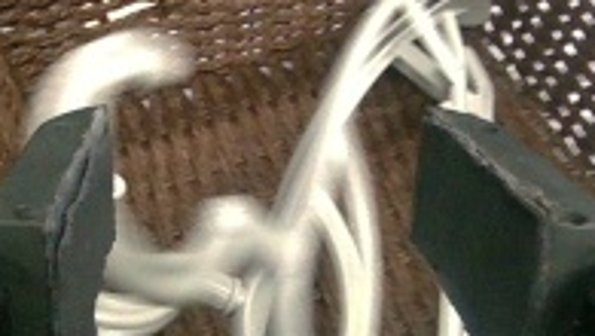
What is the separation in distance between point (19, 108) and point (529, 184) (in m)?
0.253

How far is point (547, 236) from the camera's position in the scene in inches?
3.01

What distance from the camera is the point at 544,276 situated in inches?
3.06

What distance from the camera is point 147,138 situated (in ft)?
1.127

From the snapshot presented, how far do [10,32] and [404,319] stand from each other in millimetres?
215

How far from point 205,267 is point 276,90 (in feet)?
0.508

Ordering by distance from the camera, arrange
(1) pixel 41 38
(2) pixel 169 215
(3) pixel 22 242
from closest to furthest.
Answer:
1. (3) pixel 22 242
2. (1) pixel 41 38
3. (2) pixel 169 215

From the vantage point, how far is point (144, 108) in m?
0.352

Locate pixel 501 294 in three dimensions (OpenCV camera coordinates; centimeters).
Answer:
(2.4, 1.5, 8.5)

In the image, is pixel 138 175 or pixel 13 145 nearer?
pixel 13 145

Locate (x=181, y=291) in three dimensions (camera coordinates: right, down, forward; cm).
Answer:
(-4.0, 4.2, 22.9)

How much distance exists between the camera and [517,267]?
0.270ft

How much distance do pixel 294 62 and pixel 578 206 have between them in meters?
0.302

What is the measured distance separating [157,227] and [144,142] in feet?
0.163

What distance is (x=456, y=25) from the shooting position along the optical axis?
1.185 ft

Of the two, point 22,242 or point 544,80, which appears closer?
point 22,242

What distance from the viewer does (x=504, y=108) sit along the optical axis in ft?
1.208

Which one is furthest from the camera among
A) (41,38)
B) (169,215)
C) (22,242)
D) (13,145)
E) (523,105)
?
(523,105)

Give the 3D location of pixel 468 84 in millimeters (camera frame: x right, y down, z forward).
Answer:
(87, -44, 354)

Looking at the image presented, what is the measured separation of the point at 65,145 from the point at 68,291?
0.068 ft

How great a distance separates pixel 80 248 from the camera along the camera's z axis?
83 millimetres

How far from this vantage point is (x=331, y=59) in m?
0.377

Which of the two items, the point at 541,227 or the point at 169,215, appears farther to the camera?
the point at 169,215
